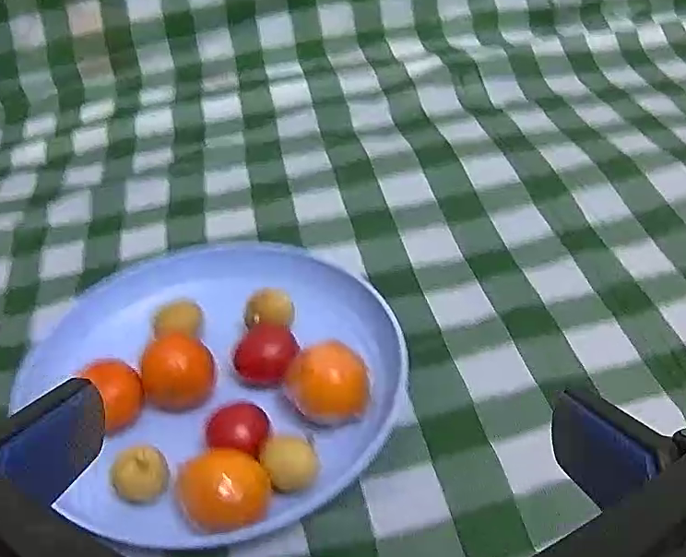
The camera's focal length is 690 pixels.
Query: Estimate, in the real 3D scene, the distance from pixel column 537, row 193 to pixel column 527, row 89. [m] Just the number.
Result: 0.16
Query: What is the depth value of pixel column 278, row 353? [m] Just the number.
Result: 0.34
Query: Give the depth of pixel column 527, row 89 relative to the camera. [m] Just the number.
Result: 0.58
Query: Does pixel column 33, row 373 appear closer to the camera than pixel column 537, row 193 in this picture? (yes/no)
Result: yes
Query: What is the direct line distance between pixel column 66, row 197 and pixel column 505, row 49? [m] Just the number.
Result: 0.41
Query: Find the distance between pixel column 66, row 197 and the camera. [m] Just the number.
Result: 0.52
